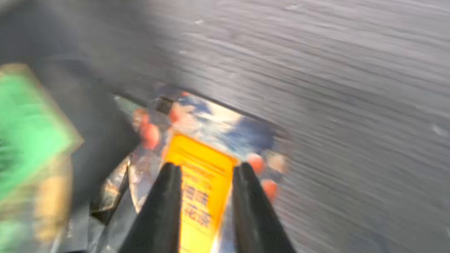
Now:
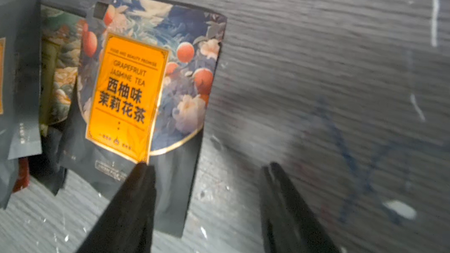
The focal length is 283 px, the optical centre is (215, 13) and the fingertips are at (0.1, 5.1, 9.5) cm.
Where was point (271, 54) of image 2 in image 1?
[333, 176]
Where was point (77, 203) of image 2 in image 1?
out of view
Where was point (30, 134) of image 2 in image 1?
[78, 228]
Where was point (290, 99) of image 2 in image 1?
[349, 220]
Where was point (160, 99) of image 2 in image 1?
[226, 206]
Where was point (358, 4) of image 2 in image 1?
[407, 147]
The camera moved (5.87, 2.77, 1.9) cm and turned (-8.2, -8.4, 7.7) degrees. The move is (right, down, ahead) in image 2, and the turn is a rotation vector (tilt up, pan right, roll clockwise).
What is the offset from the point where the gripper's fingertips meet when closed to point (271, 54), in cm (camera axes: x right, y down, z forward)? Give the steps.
Match in image 1: (333, 176)
Lens distortion: small
Corrected for the turn = (333, 176) rotated by (8.2, 8.4, -7.7) degrees = (394, 117)
Parallax in x = 394 - 271 = 123 px
Pixels from centre = 394 - 215 = 179 px
Depth = (focal length * move right - pixels from centre * move ahead) / parallax = (283 * 5.87 - 179 * 1.9) / 123 = (1661.21 - 340.1) / 123 = 1321.11 / 123 = 10.7 cm
Right of the camera: about 2.1 cm
Down from the camera: about 1.4 cm
Offset = (right, down, depth) - fingertips = (2.1, 1.4, 10.7) - (0.1, 5.1, 9.5) = (2.0, -3.7, 1.2) cm
Between the fingers? no
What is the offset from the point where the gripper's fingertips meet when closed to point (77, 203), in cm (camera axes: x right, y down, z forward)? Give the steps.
Match in image 1: out of view, so can't triangulate
Estimated depth: about 14.7 cm
Right of the camera: about -7.1 cm
Down from the camera: about 9.2 cm
Offset = (right, down, depth) - fingertips = (-7.1, 9.2, 14.7) - (0.1, 5.1, 9.5) = (-7.2, 4.1, 5.2) cm
Between the fingers? no
